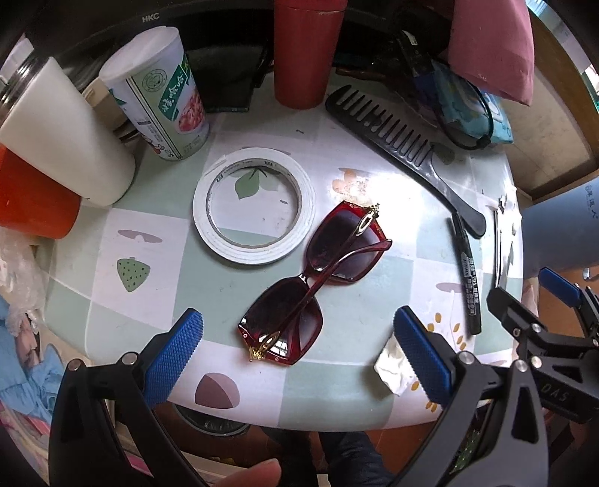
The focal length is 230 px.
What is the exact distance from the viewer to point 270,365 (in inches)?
6.46

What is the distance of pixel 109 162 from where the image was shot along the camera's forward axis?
14.3 centimetres

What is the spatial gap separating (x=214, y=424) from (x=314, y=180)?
0.76 metres

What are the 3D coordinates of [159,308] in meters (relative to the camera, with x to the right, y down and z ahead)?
(-0.118, 0.055, 0.166)

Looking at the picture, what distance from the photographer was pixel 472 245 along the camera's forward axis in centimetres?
20.1

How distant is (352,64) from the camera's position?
220 millimetres

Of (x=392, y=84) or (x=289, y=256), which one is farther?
(x=392, y=84)

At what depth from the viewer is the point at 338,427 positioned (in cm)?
15.4

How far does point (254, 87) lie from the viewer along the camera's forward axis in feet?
0.72

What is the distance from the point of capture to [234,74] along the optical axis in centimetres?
20.9

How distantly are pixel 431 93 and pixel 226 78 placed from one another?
9.06 inches

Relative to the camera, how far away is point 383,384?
0.16 meters

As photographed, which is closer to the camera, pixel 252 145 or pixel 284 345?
pixel 284 345

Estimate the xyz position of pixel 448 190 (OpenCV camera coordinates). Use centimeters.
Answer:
(16.1, -5.8, 20.5)

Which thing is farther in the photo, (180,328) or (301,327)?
(301,327)

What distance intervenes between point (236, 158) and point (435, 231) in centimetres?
20.2

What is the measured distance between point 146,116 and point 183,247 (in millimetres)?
113
